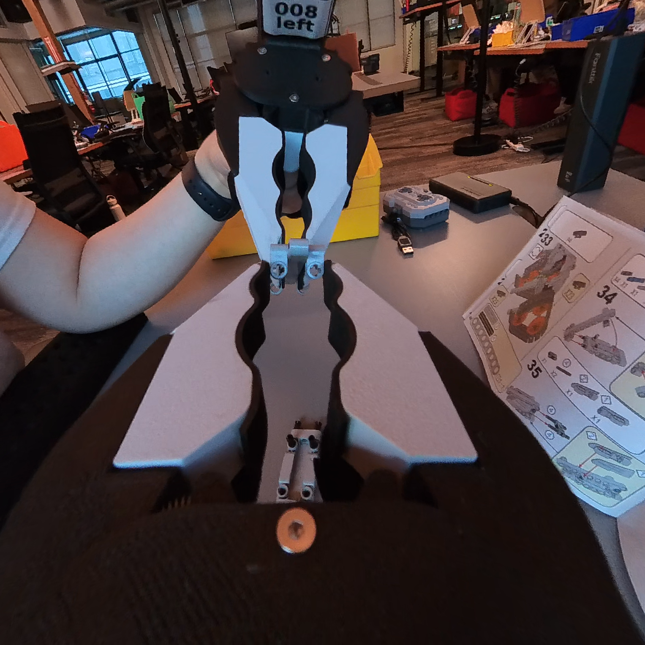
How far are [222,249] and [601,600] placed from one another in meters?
0.51

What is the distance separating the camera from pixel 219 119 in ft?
0.59

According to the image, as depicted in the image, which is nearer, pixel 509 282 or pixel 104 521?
pixel 104 521

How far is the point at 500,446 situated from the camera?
0.07 metres

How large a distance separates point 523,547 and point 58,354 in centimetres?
43.5

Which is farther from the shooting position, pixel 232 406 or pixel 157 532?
pixel 232 406

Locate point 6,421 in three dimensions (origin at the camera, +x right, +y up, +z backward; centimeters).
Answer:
(-28.0, -8.6, -29.2)

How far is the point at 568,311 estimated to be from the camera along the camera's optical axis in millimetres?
217

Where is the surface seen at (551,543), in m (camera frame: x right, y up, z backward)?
(0.035, -0.033, -0.058)

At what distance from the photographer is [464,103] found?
3.72 metres

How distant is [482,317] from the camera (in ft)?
1.02

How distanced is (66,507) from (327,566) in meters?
0.04

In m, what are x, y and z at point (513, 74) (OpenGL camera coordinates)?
(1.730, 2.270, -3.018)

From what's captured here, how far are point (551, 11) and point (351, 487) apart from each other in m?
4.04

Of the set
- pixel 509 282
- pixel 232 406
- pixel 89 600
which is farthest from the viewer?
pixel 509 282

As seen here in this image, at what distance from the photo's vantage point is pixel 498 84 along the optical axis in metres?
3.27

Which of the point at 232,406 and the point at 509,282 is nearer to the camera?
the point at 232,406

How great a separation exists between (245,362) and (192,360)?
1.3cm

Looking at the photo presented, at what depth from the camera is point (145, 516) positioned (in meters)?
0.06

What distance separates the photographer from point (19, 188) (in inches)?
85.67

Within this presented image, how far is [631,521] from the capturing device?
0.19 meters

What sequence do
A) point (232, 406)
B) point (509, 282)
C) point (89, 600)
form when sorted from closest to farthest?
point (89, 600) → point (232, 406) → point (509, 282)

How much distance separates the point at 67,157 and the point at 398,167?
2526 millimetres
